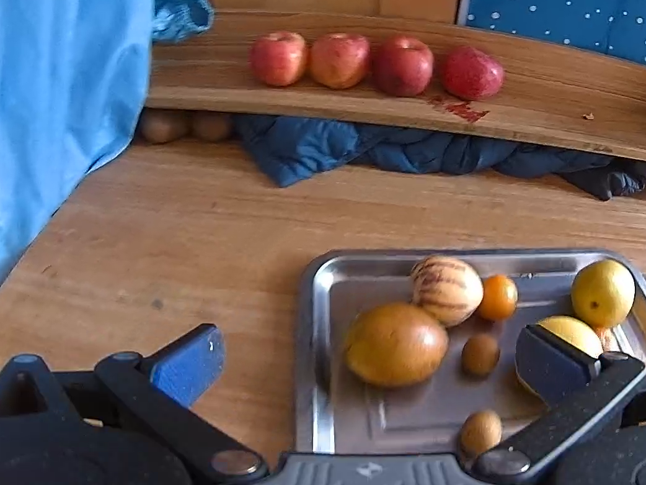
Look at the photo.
How wide do my fingers need to spread to hold the large yellow-brown fruit at (395, 345)?
Answer:
Roughly 2.4 inches
